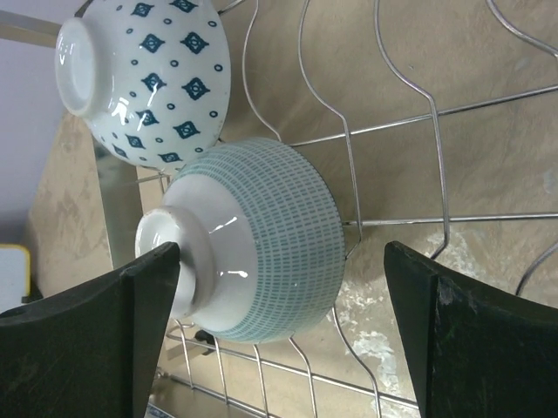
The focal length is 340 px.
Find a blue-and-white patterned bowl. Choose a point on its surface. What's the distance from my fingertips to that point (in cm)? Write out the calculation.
Where the fingertips would meet: at (282, 249), depth ≈ 15.0 cm
Blue-and-white patterned bowl: at (144, 65), depth ≈ 16.9 cm
Ahead = object depth - fingertip depth = 16.9 - 15.0 = 1.9 cm
Right of the fingertips ≈ -6.9 cm
Down from the fingertips ≈ -9.0 cm
Distance = √(ahead² + right² + down²) = √(1.9² + (-6.9)² + (-9.0)²) = 11.5 cm
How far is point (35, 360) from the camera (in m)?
0.06
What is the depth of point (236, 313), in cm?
14.8
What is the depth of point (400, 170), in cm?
18.9
